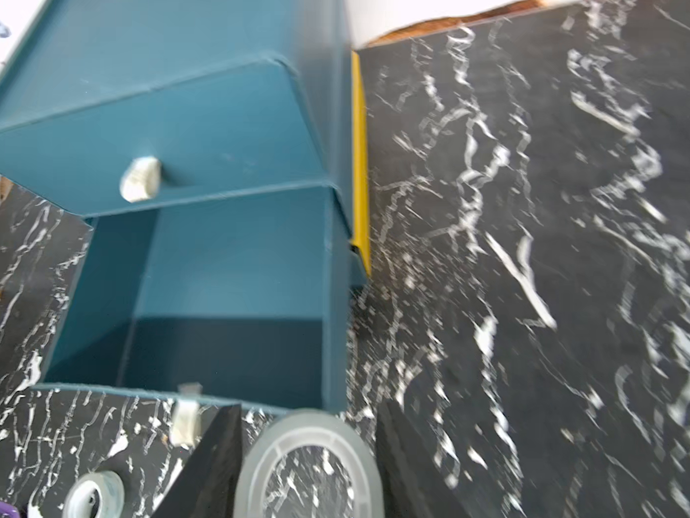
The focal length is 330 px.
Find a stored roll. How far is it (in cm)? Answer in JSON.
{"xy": [96, 495], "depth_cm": 30.4}
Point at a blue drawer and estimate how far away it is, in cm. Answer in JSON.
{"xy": [211, 299], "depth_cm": 25.9}
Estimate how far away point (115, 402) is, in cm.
33.9
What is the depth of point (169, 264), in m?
0.284
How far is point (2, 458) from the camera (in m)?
0.353
